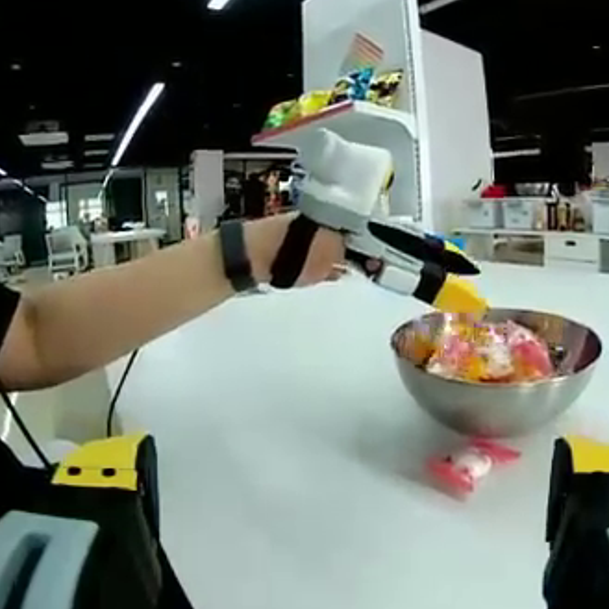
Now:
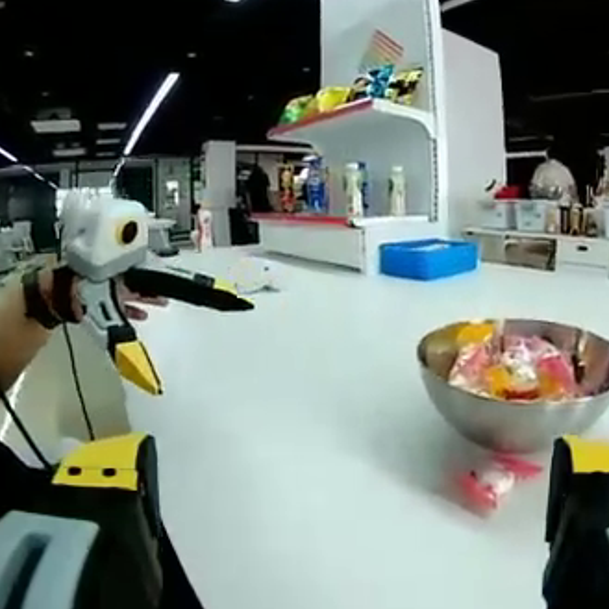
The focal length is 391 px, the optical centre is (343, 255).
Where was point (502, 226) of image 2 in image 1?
[490, 225]
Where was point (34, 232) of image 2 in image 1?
[25, 245]
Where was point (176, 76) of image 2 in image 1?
[162, 86]
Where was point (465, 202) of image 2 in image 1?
[451, 202]
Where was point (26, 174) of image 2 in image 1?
[16, 188]
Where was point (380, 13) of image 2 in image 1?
[360, 17]
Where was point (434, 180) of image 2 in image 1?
[417, 180]
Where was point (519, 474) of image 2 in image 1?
[495, 458]
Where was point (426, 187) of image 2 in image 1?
[409, 188]
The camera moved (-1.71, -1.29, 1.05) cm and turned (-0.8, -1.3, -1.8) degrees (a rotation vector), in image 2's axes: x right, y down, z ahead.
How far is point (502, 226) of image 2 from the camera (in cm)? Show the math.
Match in image 1: (490, 225)
Lens distortion: too large to triangulate
Depth: about 282.0 cm
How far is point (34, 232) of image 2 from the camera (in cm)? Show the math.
Match in image 1: (25, 245)
Lens distortion: too large to triangulate
Depth: about 537.6 cm
